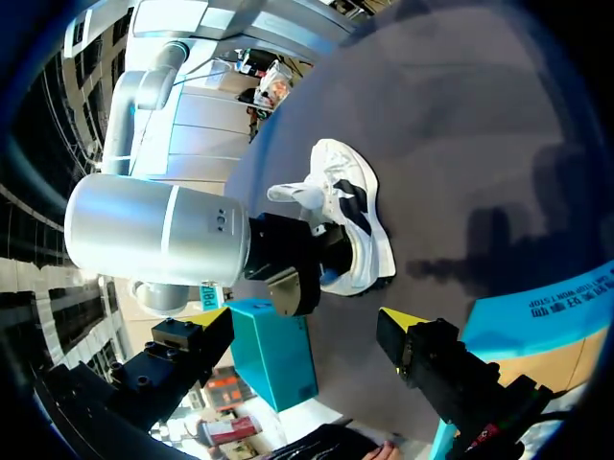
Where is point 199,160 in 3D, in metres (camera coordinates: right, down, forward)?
(-1.258, -0.882, 2.051)

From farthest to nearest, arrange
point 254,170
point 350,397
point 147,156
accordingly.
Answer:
point 147,156 → point 254,170 → point 350,397

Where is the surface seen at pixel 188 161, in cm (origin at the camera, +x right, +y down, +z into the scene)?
(-135.8, -85.5, 196.6)

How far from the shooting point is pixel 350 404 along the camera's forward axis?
1.192ft

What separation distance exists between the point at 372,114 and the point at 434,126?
12.8 centimetres

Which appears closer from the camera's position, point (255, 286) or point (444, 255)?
point (444, 255)

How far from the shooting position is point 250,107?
2.482 m

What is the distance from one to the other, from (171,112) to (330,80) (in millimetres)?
1861

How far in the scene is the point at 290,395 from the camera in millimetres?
413

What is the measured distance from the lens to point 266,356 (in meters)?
0.413

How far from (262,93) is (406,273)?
2680 mm

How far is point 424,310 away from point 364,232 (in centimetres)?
15.7

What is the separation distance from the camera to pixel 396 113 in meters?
0.280

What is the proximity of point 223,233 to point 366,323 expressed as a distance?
0.312 metres

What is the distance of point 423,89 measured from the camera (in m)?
0.228

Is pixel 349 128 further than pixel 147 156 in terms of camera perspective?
No

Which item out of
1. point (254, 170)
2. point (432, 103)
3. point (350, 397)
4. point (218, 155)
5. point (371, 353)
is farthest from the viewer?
point (218, 155)

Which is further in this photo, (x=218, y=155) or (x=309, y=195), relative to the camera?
(x=218, y=155)

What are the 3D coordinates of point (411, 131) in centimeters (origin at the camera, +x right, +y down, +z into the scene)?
(17.1, -16.7, 26.4)

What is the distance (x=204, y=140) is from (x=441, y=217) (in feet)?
8.920

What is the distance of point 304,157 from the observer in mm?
491

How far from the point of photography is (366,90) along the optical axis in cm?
32.0

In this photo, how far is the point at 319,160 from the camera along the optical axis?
34.1 cm
